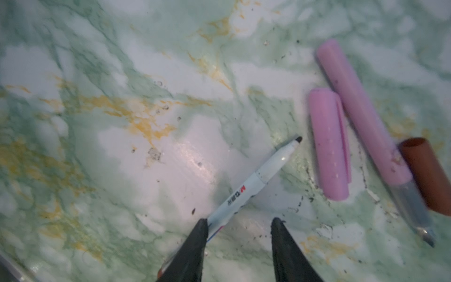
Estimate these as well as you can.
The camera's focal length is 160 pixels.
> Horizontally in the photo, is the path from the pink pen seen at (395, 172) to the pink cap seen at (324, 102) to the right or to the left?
Left
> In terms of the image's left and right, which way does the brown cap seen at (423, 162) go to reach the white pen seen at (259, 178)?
Left
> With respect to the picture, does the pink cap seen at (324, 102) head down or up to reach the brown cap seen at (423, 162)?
Down
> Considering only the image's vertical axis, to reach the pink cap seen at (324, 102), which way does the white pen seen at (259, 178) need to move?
Up
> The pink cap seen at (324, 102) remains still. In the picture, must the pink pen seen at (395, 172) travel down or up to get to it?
Up
